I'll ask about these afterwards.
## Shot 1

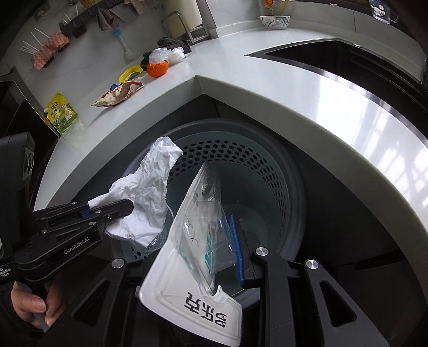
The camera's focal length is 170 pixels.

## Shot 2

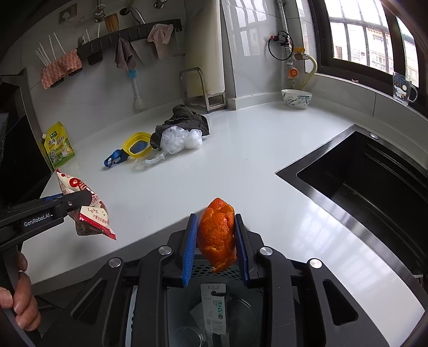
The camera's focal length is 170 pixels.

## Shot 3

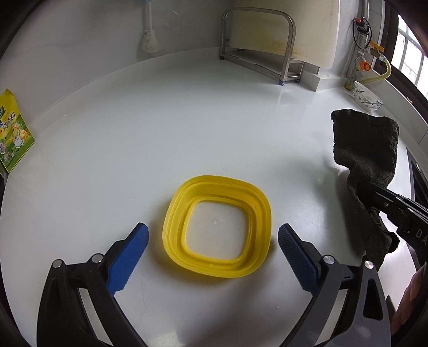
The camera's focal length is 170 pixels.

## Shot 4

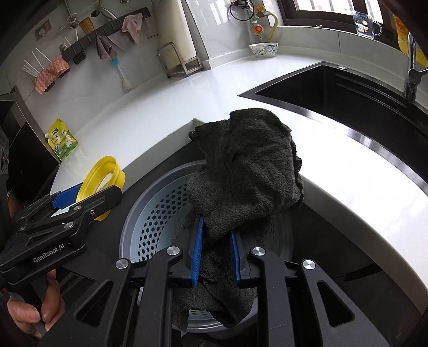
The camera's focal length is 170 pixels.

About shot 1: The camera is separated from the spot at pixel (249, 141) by 0.222 metres.
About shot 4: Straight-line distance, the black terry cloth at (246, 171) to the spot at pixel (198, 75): 0.556 metres.
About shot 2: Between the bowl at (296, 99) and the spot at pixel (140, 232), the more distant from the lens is the bowl at (296, 99).
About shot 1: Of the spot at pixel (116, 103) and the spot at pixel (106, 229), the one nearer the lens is the spot at pixel (106, 229).
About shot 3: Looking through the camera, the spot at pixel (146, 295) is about 0.088 metres away.
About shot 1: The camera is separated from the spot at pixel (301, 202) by 0.138 metres.
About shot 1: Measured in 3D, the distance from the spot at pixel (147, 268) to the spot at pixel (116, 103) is 0.333 metres.
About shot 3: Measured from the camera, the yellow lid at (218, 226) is 0.121 metres away.
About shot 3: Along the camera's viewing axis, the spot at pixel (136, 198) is 0.132 metres out.
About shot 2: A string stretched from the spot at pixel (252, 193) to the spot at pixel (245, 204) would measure 0.022 metres.
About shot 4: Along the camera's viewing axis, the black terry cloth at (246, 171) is 0.094 metres out.
